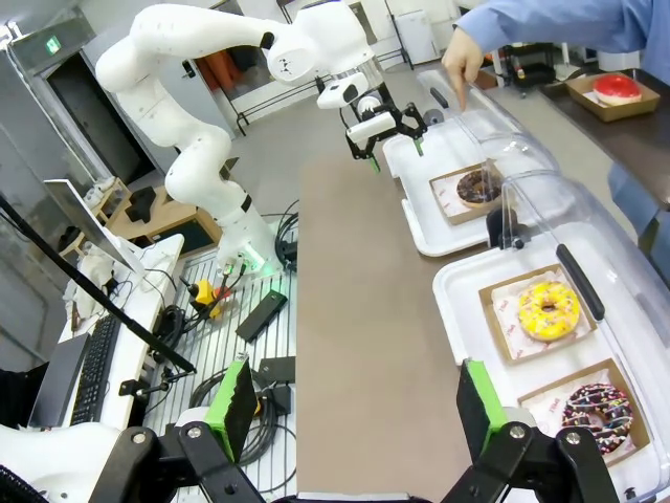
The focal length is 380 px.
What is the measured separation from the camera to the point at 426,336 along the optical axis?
0.565 metres

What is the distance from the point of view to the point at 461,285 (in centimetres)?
58.4

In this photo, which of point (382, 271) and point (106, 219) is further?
point (106, 219)

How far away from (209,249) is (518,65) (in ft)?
9.485

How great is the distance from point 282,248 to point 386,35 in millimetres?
3628

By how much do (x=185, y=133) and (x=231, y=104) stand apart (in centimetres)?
361.0

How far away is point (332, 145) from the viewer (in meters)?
3.022

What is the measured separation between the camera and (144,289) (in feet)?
3.593

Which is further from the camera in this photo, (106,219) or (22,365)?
(106,219)

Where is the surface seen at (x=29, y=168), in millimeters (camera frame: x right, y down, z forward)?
(-2543, -759, 2345)

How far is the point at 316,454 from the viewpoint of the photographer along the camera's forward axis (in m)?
0.498

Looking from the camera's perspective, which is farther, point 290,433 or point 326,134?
point 326,134

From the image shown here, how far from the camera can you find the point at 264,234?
3.449 feet

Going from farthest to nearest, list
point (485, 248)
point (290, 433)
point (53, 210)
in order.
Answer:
point (53, 210) → point (290, 433) → point (485, 248)

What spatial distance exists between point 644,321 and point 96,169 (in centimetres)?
417.6

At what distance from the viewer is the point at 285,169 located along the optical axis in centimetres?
303.1

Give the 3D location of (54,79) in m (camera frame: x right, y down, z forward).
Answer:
(-2.926, -1.878, 2.835)

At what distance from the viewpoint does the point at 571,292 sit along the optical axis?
1.537 feet

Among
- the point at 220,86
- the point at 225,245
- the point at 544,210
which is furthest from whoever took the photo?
the point at 220,86

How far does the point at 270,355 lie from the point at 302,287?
21.0 centimetres

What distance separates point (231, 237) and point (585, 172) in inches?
77.05

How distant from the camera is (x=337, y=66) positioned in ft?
1.887

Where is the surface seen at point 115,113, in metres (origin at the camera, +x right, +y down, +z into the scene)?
(-2.643, -1.750, 3.781)
